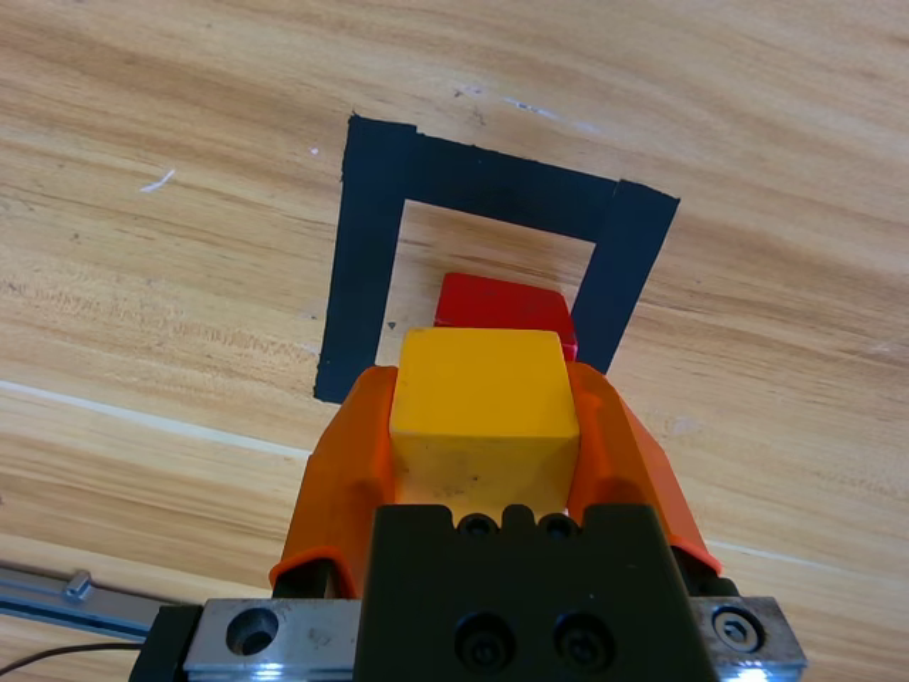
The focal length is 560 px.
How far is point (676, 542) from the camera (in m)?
0.09
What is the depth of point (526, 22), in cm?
15.0
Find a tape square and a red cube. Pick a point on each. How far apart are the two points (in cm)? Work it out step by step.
Tape square: pixel (367, 256), depth ≈ 18.5 cm
Red cube: pixel (506, 307), depth ≈ 16.9 cm
Difference across the image ≈ 4.8 cm
Depth difference = 18.5 − 16.9 = 1.6 cm
Distance = √(difference across the image² + depth difference²) = √(4.8² + 1.6²) = 5.1 cm
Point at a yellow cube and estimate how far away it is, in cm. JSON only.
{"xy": [485, 401], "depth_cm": 12.2}
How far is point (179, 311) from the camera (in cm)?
19.9
